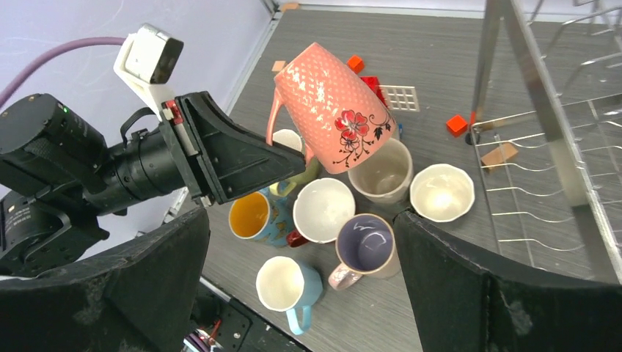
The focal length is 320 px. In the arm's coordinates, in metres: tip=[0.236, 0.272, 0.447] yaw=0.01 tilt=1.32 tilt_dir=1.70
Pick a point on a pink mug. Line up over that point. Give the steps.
Pink mug: at (344, 121)
Going straight down, the gripper lands at: (412, 292)
Error right in the image ≈ -0.001 m
Error up in the image ≈ 0.110 m
Image right, in the arm's axes = (cos(yaw), sin(yaw)) = (cos(0.01), sin(0.01)) = (1.000, 0.010)
Image up, in the arm's axes = (-sin(yaw), cos(yaw)) = (-0.010, 1.000)
Move = error right × image right + error up × image up = -0.001 × (1.000, 0.010) + 0.110 × (-0.010, 1.000) = (-0.002, 0.110) m
Target = tip + move = (0.236, 0.272) + (-0.002, 0.110) = (0.234, 0.382) m
Length of the move = √((-0.002)² + 0.110²) = 0.110 m
Lined up already (within 0.02 m)? 0.110 ≥ 0.02, so no
